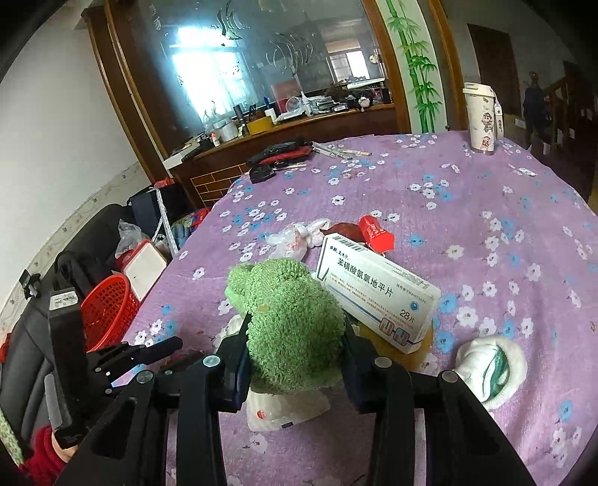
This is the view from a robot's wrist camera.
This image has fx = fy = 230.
**Question:** How far from the camera would you say the surface at (x=298, y=405) is? Report lengths in cm.
**Answer:** 15.6

**Question:** Locate a red wrapper and estimate the distance from the camera (cm).
**Answer:** (x=376, y=233), 19.1 cm

**Question:** Ranking the crumpled white bag seen at (x=295, y=239) and the surface at (x=201, y=233) by distance from the camera, which comes out farther?
**Answer:** surface at (x=201, y=233)

